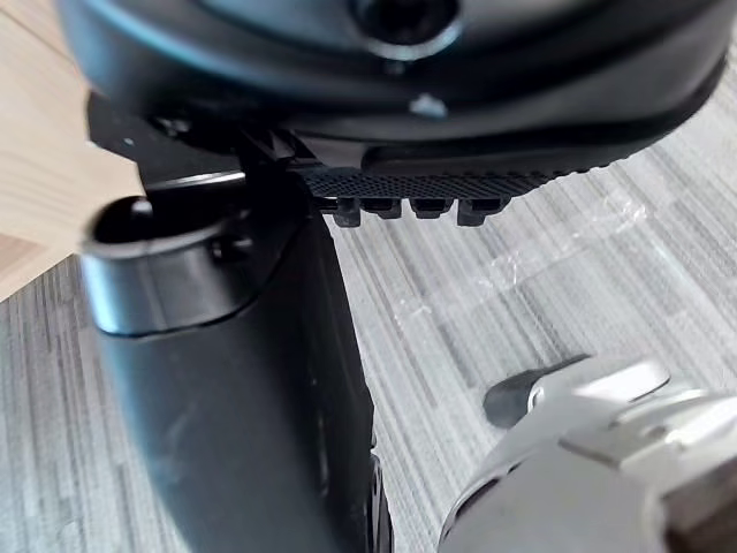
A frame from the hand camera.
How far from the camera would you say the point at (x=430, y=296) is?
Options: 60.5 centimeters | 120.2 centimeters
60.5 centimeters

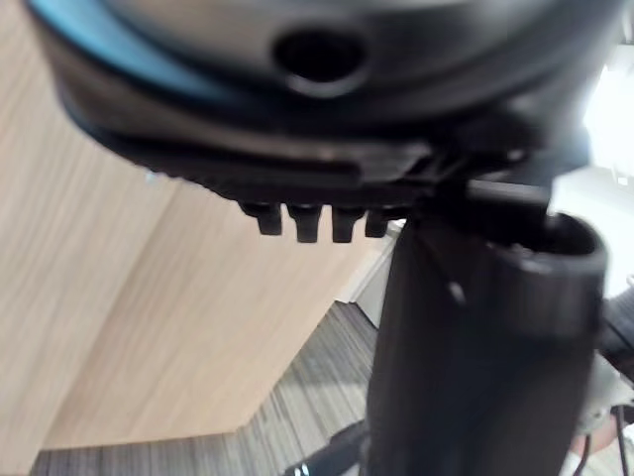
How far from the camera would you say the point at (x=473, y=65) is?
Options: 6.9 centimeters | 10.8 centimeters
6.9 centimeters

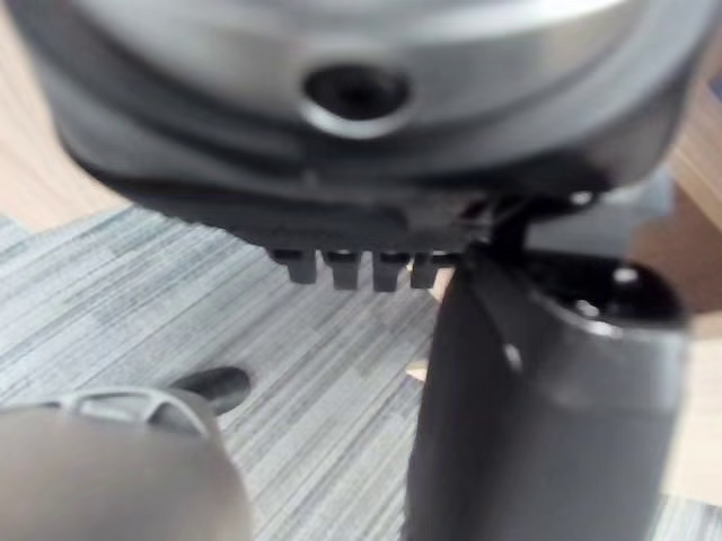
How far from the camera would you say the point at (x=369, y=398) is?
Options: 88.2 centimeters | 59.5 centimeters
59.5 centimeters

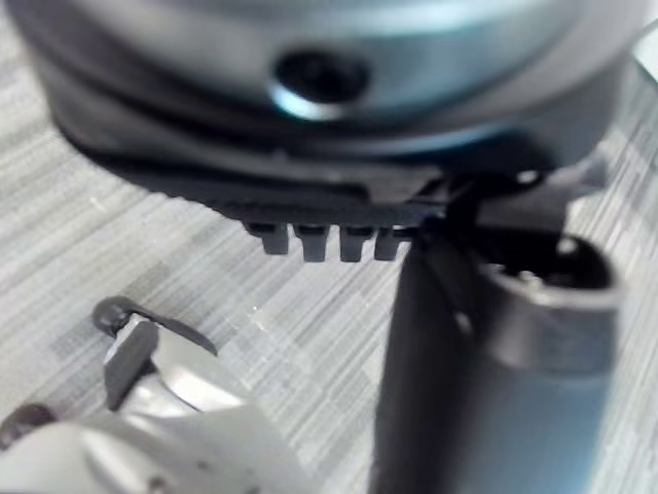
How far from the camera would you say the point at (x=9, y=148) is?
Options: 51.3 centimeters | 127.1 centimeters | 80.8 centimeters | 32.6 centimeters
51.3 centimeters

